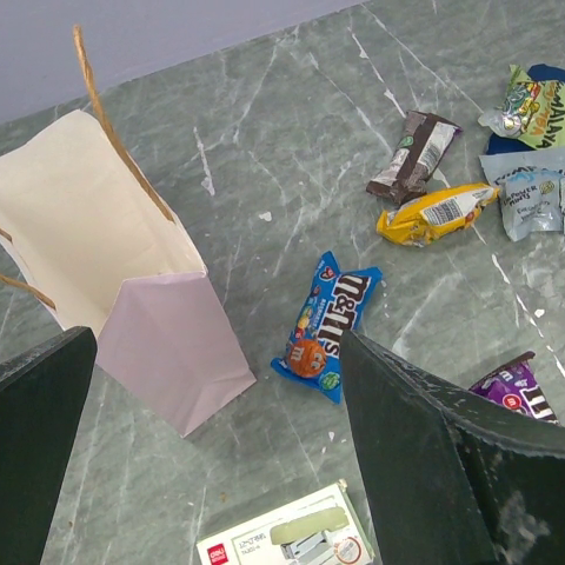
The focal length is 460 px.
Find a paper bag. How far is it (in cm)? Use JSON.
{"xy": [112, 261], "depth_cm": 41.1}
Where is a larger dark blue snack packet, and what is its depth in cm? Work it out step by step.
Position in the image: (340, 294)
Edge pixels: (305, 384), (343, 272)
Apparent size = sqrt((343 - 305)^2 + (384 - 272)^2) = 118 px
Real size ≈ 10.3 cm
Depth = focal length * real size / apparent size = 460 * 10.3 / 118 = 40.2 cm
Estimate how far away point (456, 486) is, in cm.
7.1
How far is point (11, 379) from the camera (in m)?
0.099
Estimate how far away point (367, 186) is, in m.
0.446
